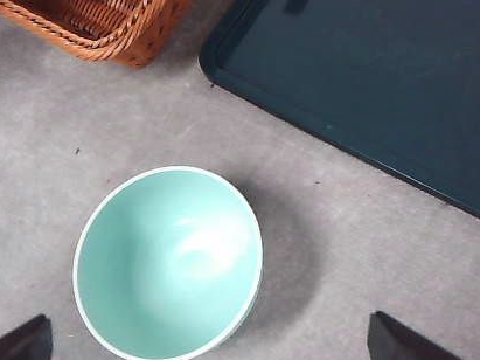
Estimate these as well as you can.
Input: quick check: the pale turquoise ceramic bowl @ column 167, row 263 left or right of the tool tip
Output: Left.
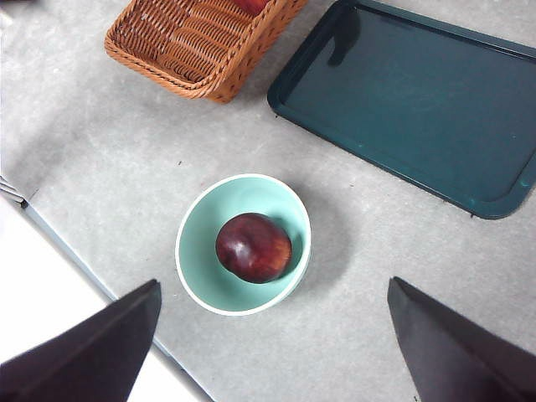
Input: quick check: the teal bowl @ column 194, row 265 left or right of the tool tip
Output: Left.
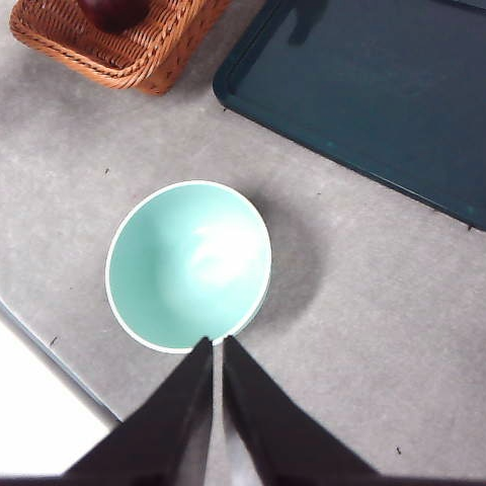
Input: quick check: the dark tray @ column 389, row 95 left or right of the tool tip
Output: Right.
